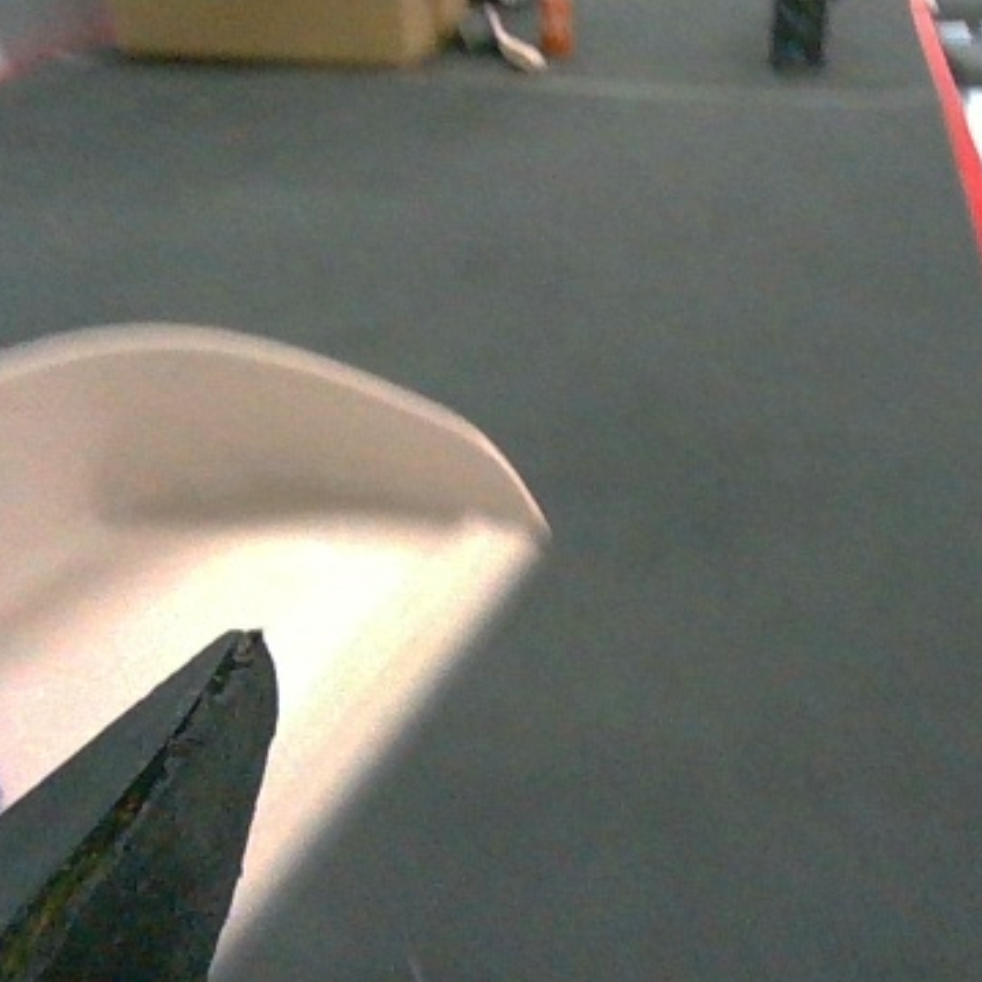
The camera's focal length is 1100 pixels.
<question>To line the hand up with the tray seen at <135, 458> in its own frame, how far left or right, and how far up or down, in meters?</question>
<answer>0.162 meters left; 0.119 meters down</answer>
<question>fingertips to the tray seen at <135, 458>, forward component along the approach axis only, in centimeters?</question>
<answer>20.9 centimeters</answer>
